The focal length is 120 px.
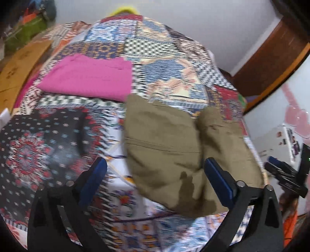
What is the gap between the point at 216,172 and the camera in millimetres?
83

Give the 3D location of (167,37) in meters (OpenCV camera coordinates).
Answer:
(0.056, -0.404, 0.444)

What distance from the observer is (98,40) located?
1.078 feet

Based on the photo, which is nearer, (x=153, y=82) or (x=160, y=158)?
(x=160, y=158)

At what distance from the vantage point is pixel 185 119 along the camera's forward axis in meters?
0.207

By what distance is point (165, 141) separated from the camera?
168 mm

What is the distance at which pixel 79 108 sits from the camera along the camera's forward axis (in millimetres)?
189

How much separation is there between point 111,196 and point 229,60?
2.365m

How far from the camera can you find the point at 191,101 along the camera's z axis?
0.897 feet

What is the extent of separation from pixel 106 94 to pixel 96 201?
7.90 inches

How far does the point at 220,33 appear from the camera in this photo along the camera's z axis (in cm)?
112.8

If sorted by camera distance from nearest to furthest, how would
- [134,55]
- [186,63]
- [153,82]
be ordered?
[153,82]
[186,63]
[134,55]

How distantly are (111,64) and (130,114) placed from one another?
0.217 m

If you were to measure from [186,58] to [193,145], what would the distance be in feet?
1.080

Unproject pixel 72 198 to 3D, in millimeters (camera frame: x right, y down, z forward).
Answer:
(-49, 43, 47)

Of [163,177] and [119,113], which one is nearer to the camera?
[163,177]

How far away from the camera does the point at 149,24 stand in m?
0.439
